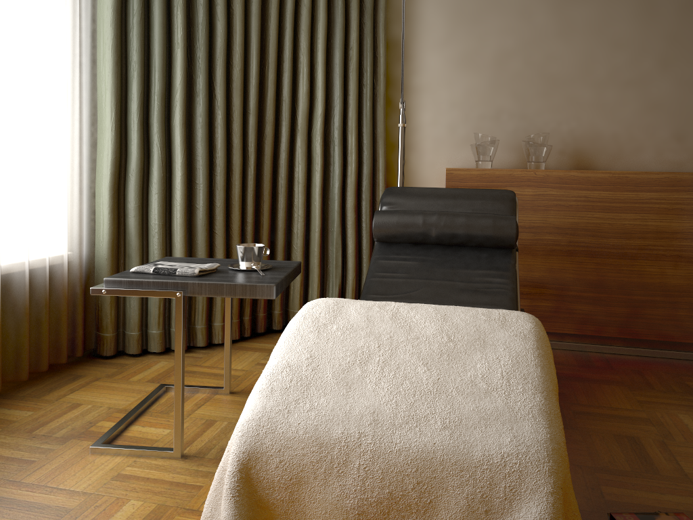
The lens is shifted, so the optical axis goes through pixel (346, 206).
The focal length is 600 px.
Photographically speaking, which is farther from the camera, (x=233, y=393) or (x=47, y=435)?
(x=233, y=393)

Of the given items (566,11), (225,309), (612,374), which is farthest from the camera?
(566,11)

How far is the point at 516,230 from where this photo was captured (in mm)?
2277

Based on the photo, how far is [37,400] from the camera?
7.10 ft

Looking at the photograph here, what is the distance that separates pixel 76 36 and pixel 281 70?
98 centimetres

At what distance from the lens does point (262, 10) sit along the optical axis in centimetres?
302

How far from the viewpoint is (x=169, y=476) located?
5.40ft

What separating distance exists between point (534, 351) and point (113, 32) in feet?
7.17

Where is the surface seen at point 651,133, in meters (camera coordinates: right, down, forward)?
(1.66, -0.39, 3.26)

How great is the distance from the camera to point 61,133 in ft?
7.96

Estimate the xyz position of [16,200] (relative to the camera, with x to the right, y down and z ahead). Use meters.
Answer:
(-1.23, -0.02, 2.22)

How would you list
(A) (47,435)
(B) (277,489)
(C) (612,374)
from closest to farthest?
(B) (277,489), (A) (47,435), (C) (612,374)

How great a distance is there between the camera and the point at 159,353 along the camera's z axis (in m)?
2.77

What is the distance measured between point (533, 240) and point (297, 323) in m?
1.90

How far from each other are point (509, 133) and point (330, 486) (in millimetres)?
2712

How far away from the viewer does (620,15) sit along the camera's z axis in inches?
129

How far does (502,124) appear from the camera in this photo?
135 inches

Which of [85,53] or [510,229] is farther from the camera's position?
[85,53]

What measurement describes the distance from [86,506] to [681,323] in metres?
2.64

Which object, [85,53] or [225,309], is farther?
[85,53]

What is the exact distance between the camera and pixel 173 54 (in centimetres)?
273

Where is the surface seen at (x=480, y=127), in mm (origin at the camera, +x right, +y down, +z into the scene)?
(777, -454, 3459)

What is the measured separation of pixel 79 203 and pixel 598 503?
219cm
